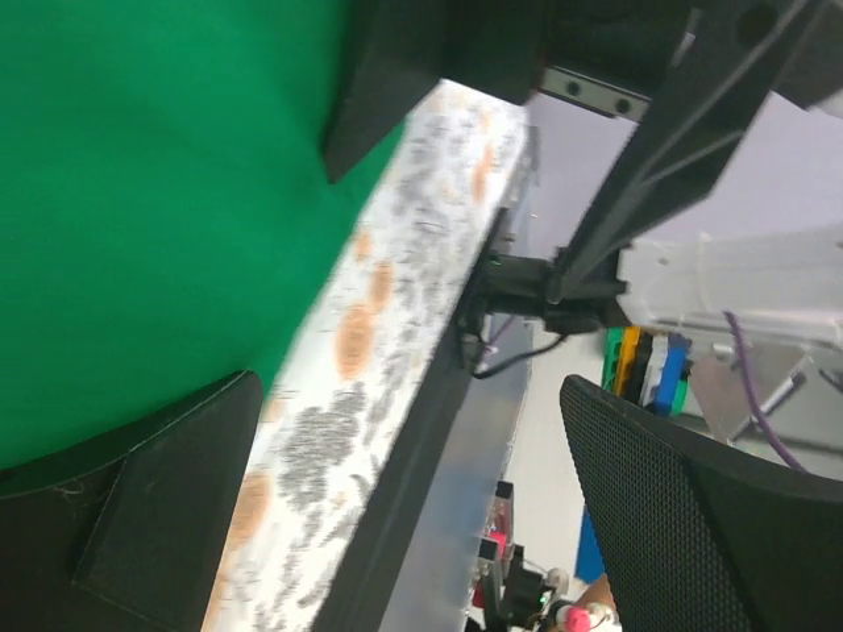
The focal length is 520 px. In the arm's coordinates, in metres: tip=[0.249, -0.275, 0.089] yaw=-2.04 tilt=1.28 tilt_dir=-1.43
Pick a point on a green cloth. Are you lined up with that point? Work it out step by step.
Green cloth: pixel (177, 227)
Going straight down, the gripper lands at: (246, 357)
Offset right in the image: about -0.026 m
Offset up in the image: about 0.045 m
Image right, in the arm's axes = (cos(yaw), sin(yaw)) = (cos(-2.04), sin(-2.04)) = (-0.452, -0.892)
Image up, in the arm's axes = (-sin(yaw), cos(yaw)) = (0.892, -0.452)
Move = offset right * image right + offset up * image up = -0.026 * (-0.452, -0.892) + 0.045 * (0.892, -0.452) = (0.052, 0.003) m
Goal = tip + move = (0.249, -0.275) + (0.052, 0.003) = (0.301, -0.272) m
Distance to move = sqrt(0.052^2 + 0.003^2) = 0.052 m
Lined up (within 0.02 m)? 0.052 >= 0.02, so no
